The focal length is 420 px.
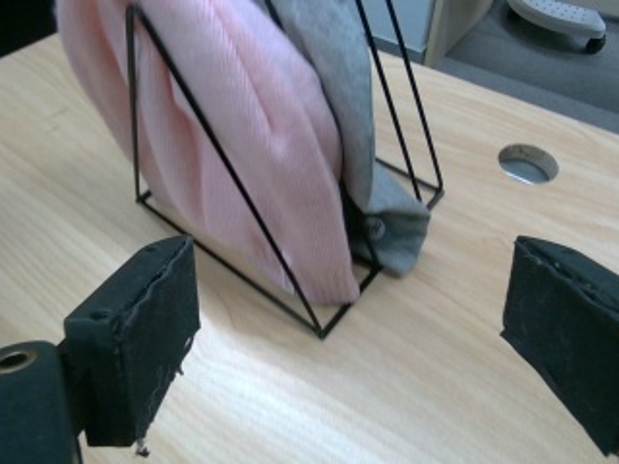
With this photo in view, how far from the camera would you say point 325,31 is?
0.628ft

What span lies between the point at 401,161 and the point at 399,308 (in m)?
0.14

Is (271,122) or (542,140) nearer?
(271,122)

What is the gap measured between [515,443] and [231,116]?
0.737 ft

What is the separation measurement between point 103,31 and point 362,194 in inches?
5.93

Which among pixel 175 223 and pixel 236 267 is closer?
pixel 236 267

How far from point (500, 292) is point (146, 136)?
247 mm

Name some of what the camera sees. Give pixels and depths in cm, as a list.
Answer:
- pink hat [235,136]: 18.6 cm

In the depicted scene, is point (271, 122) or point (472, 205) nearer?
point (271, 122)

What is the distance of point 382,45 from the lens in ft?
4.95

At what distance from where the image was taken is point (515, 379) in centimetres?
24.7

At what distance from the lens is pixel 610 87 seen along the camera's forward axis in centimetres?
138.5

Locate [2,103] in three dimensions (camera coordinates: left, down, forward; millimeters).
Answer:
(315, -132, 432)

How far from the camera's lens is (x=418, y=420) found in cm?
23.5

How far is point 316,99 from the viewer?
0.20 meters

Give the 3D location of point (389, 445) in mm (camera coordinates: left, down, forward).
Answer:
(-44, 116, 227)

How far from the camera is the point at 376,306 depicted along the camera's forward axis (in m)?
0.28

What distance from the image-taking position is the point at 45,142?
39.3 centimetres
